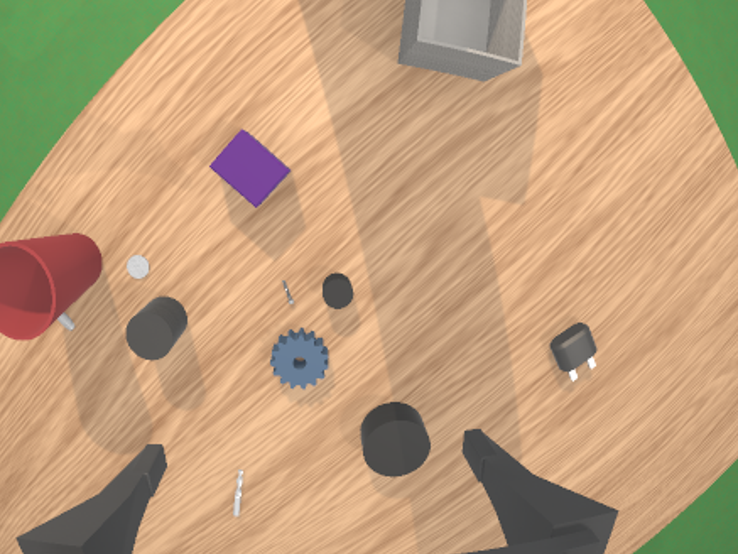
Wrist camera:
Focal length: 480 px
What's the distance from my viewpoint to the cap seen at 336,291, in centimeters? That's 37.5 cm.
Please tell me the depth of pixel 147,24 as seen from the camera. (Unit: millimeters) Roughly 1034 mm.
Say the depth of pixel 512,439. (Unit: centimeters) Depth: 45.2 cm.
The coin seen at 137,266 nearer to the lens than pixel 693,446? Yes
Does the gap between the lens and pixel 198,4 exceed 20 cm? Yes
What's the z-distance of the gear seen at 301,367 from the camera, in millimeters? Close to 394 mm.
